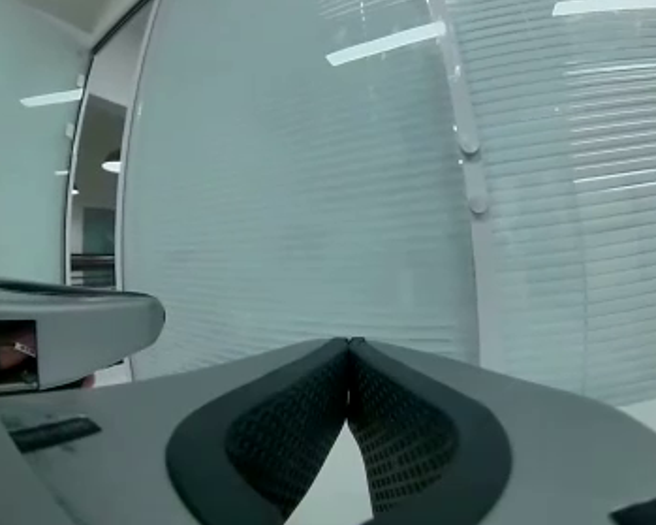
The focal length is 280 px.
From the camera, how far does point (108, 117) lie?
69.08 inches

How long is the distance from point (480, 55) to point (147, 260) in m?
1.021

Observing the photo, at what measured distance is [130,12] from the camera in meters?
1.028

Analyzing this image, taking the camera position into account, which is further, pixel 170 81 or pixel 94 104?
pixel 94 104

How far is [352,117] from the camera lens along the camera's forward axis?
49.2 centimetres

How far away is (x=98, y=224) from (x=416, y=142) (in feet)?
11.812

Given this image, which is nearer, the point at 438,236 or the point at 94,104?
the point at 438,236

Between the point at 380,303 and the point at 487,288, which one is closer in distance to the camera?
the point at 487,288

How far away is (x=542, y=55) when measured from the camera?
1.034ft

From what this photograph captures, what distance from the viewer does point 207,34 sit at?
2.230 feet

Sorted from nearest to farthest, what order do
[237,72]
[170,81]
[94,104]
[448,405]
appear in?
[448,405]
[237,72]
[170,81]
[94,104]

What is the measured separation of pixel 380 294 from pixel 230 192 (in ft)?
1.371

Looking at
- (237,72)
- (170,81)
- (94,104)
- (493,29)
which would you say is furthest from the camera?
(94,104)

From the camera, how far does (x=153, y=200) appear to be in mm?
807

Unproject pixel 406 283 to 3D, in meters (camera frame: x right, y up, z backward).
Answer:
(0.134, -0.038, -0.481)

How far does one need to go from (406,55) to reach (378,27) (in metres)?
0.102

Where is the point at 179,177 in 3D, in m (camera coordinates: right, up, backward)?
(-0.428, 0.223, -0.740)

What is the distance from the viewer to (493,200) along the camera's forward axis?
15.54 inches

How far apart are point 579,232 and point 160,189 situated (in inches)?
40.00

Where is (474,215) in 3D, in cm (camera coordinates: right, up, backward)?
(22.4, 6.5, -39.5)

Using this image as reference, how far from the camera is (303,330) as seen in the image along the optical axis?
0.583m

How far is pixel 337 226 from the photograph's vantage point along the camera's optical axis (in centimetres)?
53.0

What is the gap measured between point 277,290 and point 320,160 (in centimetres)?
28.3
